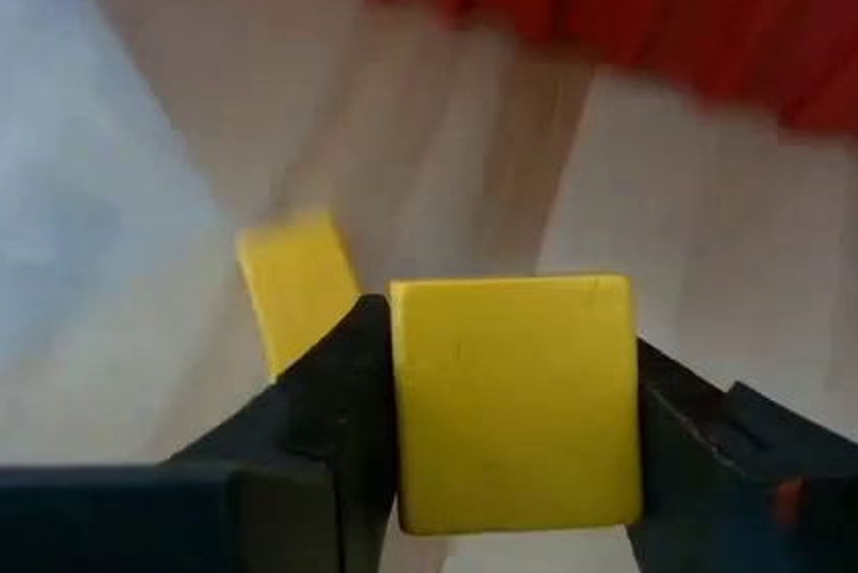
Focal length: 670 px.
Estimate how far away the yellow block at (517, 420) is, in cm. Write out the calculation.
Physical size ≈ 2.9 cm
Endpoints: (511, 278), (522, 529)
Size in the image = √((522 - 511)² + (529 - 278)²) = 251 px
Distance = focal length · physical size / size in the image = 670 · 2.9 / 251 = 7.7 cm
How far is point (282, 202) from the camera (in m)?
0.230
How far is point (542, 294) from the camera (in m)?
0.081
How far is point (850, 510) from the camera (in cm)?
4.4
